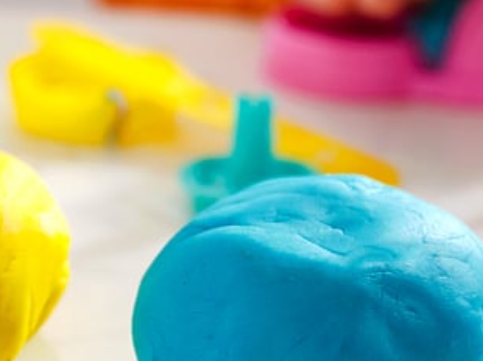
Please compare the blue playdough ball at (317, 316) and the pink plastic playdough press and say which is nearer to the camera.
the blue playdough ball

Looking at this photo, what's the depth of the yellow toy tool at (142, 101)?
approx. 23.7 inches

